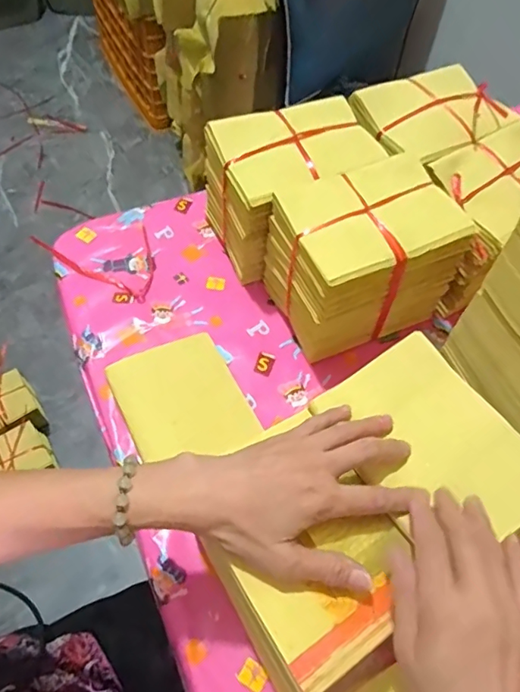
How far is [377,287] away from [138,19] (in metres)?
1.461

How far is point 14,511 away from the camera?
312 millimetres

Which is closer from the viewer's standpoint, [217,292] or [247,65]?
[217,292]

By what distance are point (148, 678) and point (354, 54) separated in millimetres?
1260

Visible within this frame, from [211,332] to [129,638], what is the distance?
15.07 inches

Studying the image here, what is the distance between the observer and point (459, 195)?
1.710 feet

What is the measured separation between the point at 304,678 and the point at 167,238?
18.89 inches

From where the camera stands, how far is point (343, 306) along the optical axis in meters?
0.471

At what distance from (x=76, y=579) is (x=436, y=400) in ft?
3.327

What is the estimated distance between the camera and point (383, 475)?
390 millimetres

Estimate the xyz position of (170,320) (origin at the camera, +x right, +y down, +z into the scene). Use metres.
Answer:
(-0.099, -0.028, 0.571)

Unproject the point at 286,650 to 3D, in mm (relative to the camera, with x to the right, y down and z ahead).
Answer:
(16, 189, 318)

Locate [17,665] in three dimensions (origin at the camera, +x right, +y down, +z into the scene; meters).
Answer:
(-0.233, 0.306, 0.493)

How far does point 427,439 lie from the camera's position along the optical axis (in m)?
0.400

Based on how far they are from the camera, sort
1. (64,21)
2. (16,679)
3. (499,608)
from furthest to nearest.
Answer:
1. (64,21)
2. (16,679)
3. (499,608)

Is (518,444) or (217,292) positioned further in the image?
(217,292)

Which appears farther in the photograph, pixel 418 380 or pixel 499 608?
pixel 418 380

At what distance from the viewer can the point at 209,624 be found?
0.423 metres

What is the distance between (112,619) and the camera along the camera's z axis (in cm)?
61.9

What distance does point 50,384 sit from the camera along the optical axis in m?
1.315

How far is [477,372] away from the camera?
1.484 feet

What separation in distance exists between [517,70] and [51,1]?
1778mm

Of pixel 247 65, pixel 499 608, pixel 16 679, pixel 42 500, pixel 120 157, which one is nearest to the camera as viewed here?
pixel 499 608
